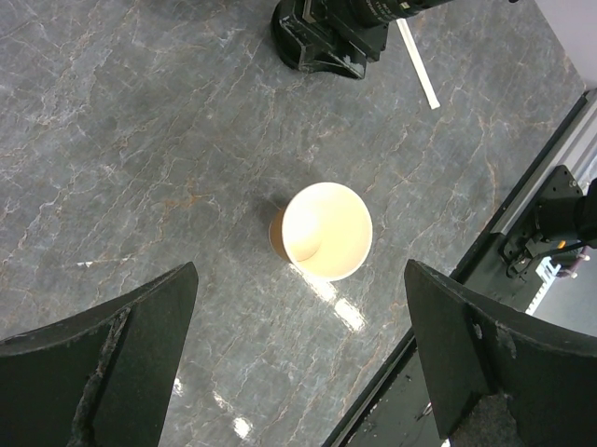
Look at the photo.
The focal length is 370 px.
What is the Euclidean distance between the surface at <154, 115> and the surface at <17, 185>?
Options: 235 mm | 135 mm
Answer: 135 mm
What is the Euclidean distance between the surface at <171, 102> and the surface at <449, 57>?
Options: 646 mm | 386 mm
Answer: 386 mm
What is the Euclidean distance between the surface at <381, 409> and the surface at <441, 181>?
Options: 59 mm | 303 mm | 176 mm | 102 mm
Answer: 303 mm
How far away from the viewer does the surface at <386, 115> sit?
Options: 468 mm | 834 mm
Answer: 468 mm
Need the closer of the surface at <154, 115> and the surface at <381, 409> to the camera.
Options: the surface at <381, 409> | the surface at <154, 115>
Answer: the surface at <154, 115>
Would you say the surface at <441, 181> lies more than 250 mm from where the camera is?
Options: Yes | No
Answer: Yes
